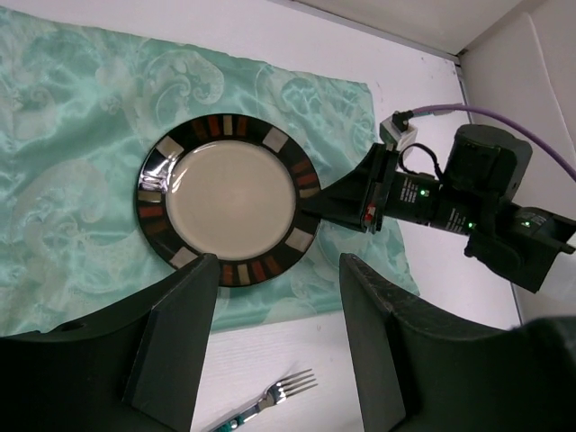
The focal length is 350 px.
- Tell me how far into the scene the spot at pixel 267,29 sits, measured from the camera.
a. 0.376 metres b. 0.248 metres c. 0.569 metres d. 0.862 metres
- c
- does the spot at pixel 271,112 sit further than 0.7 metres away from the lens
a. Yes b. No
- b
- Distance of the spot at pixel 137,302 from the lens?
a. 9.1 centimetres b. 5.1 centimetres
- a
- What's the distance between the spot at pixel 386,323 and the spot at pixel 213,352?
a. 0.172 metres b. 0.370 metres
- b
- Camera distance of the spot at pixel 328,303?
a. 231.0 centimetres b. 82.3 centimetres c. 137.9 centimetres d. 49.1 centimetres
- d
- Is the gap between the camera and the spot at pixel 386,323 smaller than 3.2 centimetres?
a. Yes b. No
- b
